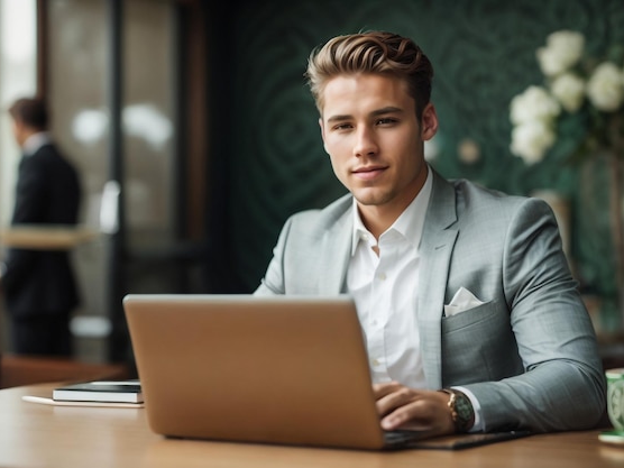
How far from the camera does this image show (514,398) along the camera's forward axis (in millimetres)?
1734

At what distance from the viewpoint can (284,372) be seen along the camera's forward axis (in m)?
1.51

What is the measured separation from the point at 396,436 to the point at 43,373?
1927 mm

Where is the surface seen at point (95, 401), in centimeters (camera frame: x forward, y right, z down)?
(202, -42, 32)

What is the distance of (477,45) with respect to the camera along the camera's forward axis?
6.14 m

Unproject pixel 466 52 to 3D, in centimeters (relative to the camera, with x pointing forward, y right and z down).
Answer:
(618, 91, -107)

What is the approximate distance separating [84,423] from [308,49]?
17.1 ft

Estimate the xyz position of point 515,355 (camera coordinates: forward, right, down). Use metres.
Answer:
(2.13, 0.41, 0.25)

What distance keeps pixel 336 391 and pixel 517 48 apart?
15.9 ft

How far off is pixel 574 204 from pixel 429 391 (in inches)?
172

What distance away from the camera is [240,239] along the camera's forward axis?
7055 mm

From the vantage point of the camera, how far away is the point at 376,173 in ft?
7.07

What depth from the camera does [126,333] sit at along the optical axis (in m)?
6.01

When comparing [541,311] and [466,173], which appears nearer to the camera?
[541,311]

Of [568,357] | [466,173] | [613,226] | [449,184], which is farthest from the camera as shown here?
[466,173]

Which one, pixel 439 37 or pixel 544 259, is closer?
pixel 544 259

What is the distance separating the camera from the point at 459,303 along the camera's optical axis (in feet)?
6.88

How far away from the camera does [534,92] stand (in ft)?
15.6

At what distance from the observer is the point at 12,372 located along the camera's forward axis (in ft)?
10.8

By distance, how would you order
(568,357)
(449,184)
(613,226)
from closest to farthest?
1. (568,357)
2. (449,184)
3. (613,226)

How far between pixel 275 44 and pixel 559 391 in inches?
211

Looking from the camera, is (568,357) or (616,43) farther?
(616,43)

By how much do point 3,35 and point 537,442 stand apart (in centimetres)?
467
